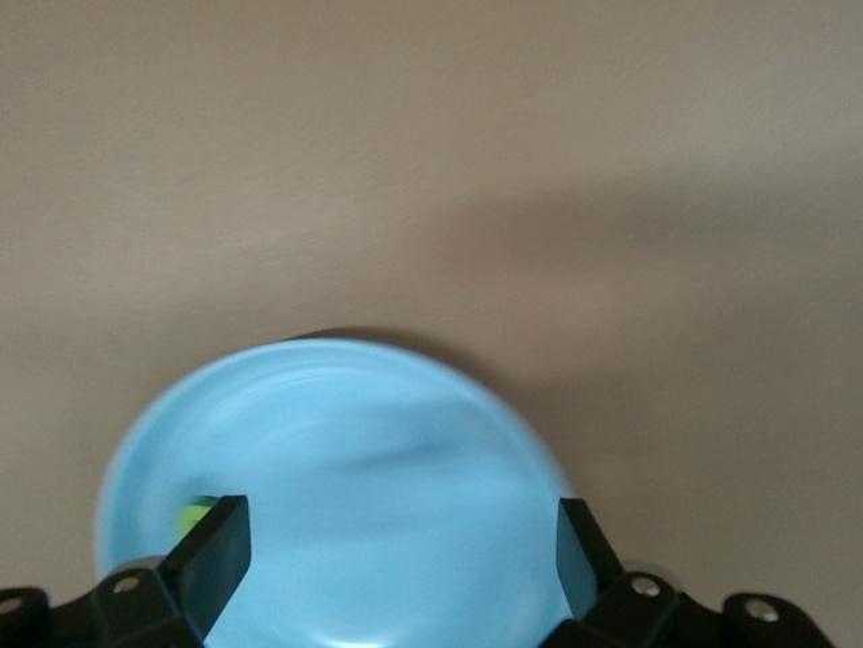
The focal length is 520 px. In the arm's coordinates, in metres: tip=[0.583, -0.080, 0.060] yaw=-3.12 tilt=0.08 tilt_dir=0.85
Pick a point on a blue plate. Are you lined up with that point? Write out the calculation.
Blue plate: at (402, 492)
Spot straight below the gripper: (419, 452)
Error right in the picture ≈ -0.008 m
Error up in the picture ≈ -0.020 m
Picture right, in the arm's axes = (cos(yaw), sin(yaw)) = (cos(-3.12), sin(-3.12)) = (-1.000, -0.022)
Picture up, in the arm's axes = (-sin(yaw), cos(yaw)) = (0.022, -1.000)
Move = error right × picture right + error up × picture up = -0.008 × (-1.000, -0.022) + (-0.020) × (0.022, -1.000) = (0.008, 0.020) m
Goal = tip + move = (0.583, -0.080) + (0.008, 0.020) = (0.591, -0.060) m
Length of the move = √(0.008² + 0.020²) = 0.022 m
Lined up (within 0.02 m)? 0.022 ≥ 0.02, so no
